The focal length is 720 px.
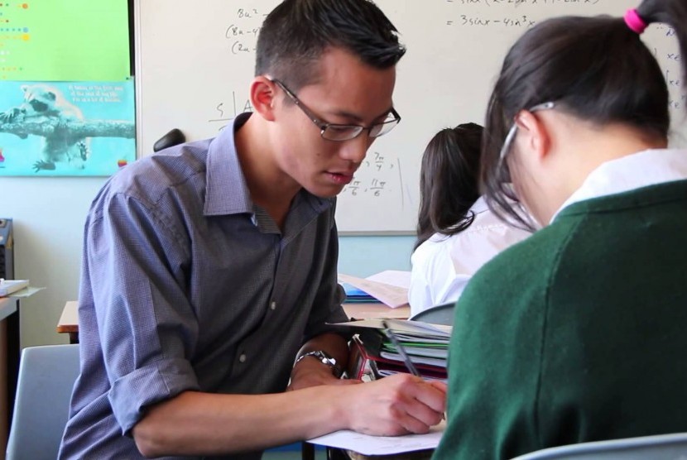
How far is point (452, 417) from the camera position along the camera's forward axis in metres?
0.72

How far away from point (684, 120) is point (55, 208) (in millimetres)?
2859

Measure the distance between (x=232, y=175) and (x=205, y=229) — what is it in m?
0.11

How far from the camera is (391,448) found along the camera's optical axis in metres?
0.98

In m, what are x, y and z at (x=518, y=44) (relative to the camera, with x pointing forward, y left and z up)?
(0.84, -0.20, 0.22)

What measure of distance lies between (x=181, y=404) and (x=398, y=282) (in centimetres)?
164

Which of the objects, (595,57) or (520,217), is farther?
(520,217)

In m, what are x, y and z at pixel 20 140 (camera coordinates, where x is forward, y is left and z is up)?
(3.15, 1.41, 0.39)

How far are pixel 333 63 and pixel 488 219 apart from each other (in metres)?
0.84

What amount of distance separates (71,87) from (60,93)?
0.06 meters

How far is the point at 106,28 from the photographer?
125 inches

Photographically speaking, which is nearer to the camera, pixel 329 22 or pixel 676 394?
pixel 676 394

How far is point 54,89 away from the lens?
316 cm

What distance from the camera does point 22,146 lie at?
316 centimetres

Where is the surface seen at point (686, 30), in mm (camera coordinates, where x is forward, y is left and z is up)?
(796, -377, 220)

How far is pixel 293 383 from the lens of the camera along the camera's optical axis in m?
1.31

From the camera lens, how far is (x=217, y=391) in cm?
129

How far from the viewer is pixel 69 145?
3.19 m

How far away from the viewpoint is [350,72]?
47.4 inches

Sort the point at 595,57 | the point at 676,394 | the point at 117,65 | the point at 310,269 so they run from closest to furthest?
the point at 676,394 < the point at 595,57 < the point at 310,269 < the point at 117,65

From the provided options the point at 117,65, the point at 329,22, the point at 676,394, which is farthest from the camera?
the point at 117,65

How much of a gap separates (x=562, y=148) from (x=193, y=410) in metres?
0.65

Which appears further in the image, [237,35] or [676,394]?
[237,35]
